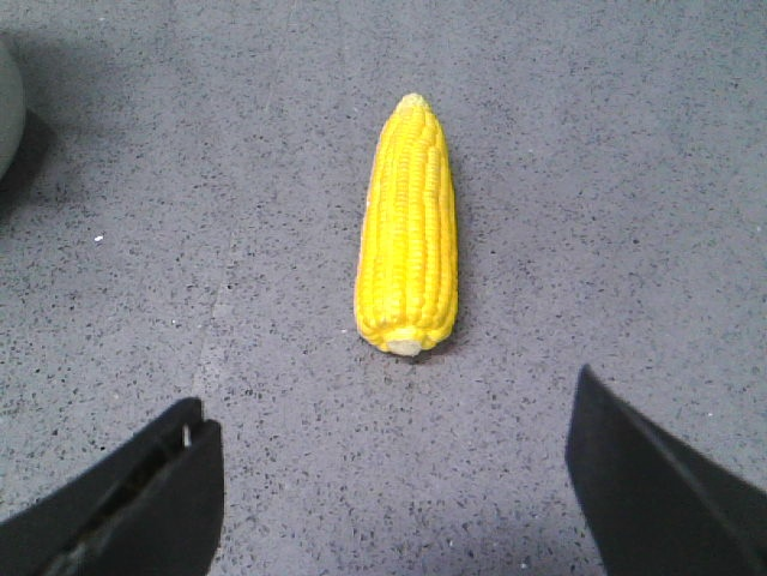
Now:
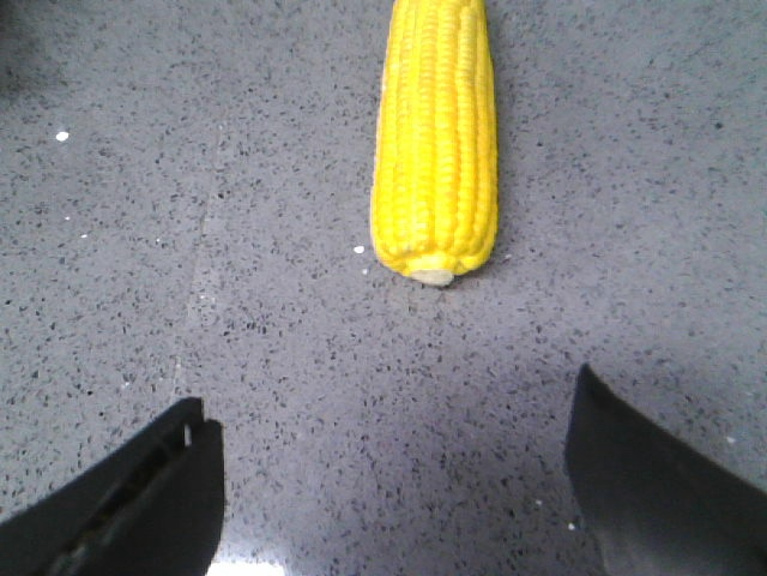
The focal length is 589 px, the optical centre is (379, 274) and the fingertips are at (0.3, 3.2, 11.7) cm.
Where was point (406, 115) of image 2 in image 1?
[385, 222]
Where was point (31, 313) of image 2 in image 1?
[57, 380]
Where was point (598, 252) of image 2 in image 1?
[542, 336]
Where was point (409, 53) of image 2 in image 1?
[388, 178]
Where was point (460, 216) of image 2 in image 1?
[426, 296]
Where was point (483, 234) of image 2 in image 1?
[445, 312]
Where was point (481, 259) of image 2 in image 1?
[444, 334]
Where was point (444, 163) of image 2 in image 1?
[413, 256]
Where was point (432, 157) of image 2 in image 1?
[405, 252]
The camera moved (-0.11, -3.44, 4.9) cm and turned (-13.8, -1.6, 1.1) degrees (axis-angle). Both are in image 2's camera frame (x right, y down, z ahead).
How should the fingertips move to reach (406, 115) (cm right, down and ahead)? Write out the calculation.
Same point in image 1: (385, 222)
Lens distortion: small
Without the rotation = (385, 222) rotated by (13.8, 1.6, -1.1) degrees = (400, 73)
Disparity in y = 73 - 115 = -42 px
Pixels from centre = 73 - 274 = -201 px
Depth = (focal length * move down - pixels from centre * move ahead) / disparity = (589 * (-3.44) - (-201) * 4.9) / (-42) = (-2026.16 - (-984.9)) / (-42) = -1041.26 / (-42) = 24.8 cm
Right of the camera = (x - centre x) * depth / focal length = (406 - 379) * 24.8 / 589 = 1.1 cm
Down from the camera = (y - centre y) * depth / focal length = (115 - 274) * 24.8 / 589 = -6.7 cm
Offset = (right, down, depth) - fingertips = (1.1, -6.7, 24.8) - (0.3, 3.2, 11.7) = (0.8, -9.9, 13.1) cm
Would closing now pinch that exact spot? no
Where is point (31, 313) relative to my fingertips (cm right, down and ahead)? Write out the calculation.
Same point in image 1: (57, 380)
Lens distortion: small
Without the rotation = (57, 380) rotated by (13.8, 1.6, -1.1) degrees = (83, 242)
Disparity in y = 242 - 313 = -71 px
Pixels from centre = 242 - 274 = -32 px
Depth = (focal length * move down - pixels from centre * move ahead) / disparity = (589 * (-3.44) - (-32) * 4.9) / (-71) = (-2026.16 - (-156.8)) / (-71) = -1869.36 / (-71) = 26.3 cm
Right of the camera: about -15.4 cm
Down from the camera: about 1.8 cm
Offset = (right, down, depth) - fingertips = (-15.4, 1.8, 26.3) - (0.3, 3.2, 11.7) = (-15.7, -1.4, 14.6) cm
Would closing now pinch that exact spot? no
